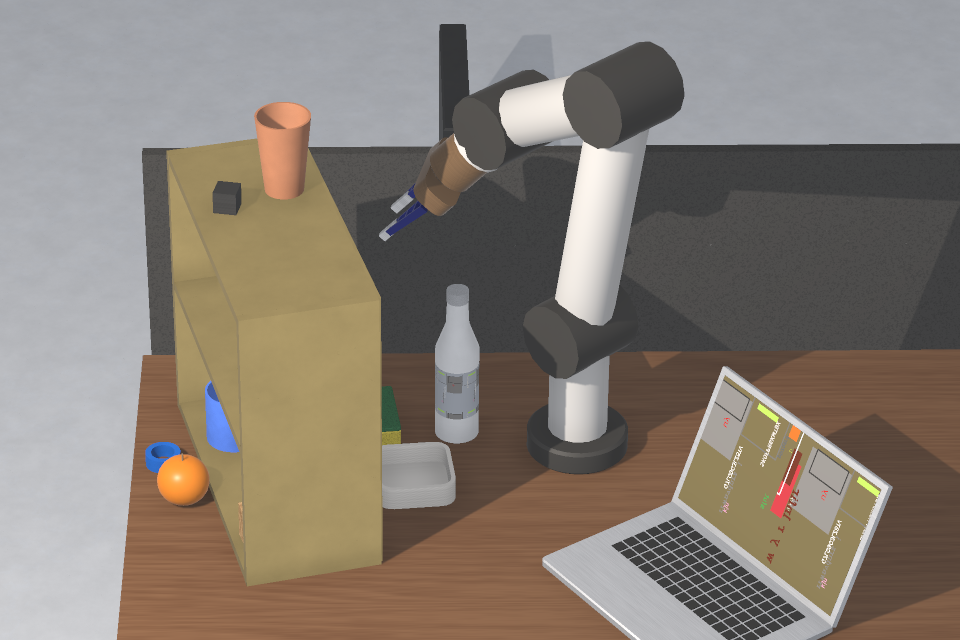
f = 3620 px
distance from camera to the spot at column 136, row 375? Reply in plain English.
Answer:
The depth of the spot at column 136, row 375 is 20.6 ft.
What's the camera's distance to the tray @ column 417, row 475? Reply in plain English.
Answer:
The estimated depth of the tray @ column 417, row 475 from the camera is 16.1 ft.
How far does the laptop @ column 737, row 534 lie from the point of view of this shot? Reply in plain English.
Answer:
From the look of it, the laptop @ column 737, row 534 is 15.6 ft from the camera.
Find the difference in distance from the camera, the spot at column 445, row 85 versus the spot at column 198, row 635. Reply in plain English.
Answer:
Along the optical axis, the spot at column 445, row 85 is offset behind the spot at column 198, row 635 by 6.4 ft.
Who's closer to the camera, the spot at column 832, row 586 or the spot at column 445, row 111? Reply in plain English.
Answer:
Between the spot at column 832, row 586 and the spot at column 445, row 111, the one closer to the camera is the spot at column 832, row 586.
